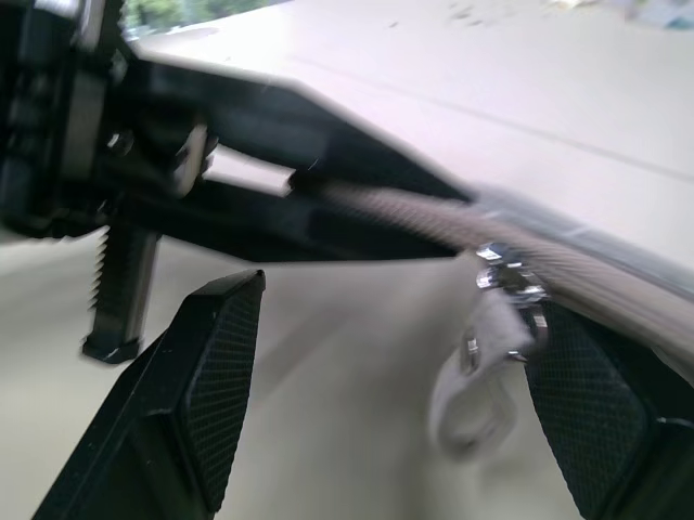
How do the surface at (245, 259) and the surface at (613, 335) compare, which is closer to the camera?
surface at (613, 335)

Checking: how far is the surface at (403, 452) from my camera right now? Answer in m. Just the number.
0.116

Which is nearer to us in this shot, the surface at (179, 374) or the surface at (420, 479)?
surface at (179, 374)

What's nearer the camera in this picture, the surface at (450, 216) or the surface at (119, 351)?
surface at (450, 216)

